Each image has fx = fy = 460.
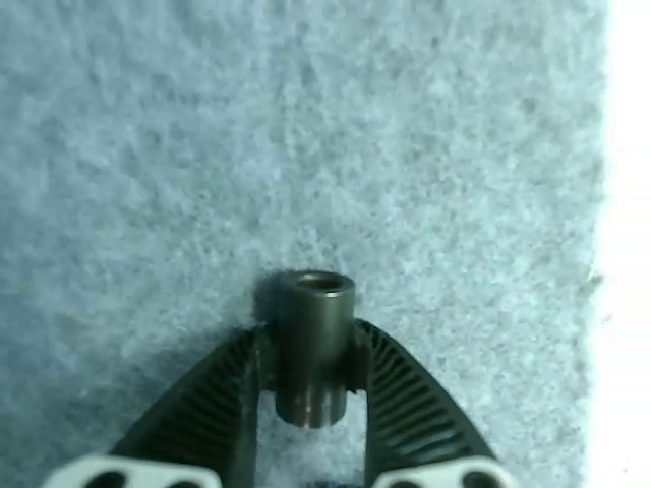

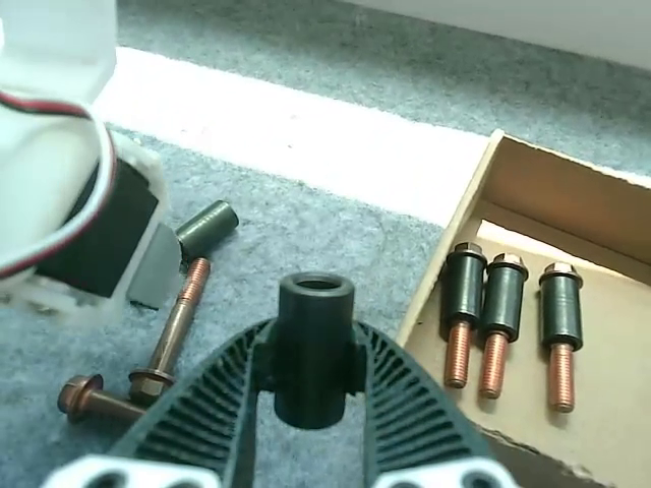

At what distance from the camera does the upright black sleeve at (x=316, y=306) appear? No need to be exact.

Approx. 11 centimeters.

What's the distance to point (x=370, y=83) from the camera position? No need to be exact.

Approx. 35 centimeters.

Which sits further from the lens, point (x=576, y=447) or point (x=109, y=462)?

Point (x=576, y=447).

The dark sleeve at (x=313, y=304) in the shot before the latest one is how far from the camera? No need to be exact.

Approx. 10 centimeters.

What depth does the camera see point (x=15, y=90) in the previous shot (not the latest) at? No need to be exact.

Approx. 9 centimeters.

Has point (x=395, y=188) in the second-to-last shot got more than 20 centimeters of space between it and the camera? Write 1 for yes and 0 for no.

0

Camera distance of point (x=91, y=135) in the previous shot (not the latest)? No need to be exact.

Approx. 10 centimeters.

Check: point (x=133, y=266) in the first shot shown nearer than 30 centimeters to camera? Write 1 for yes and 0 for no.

1

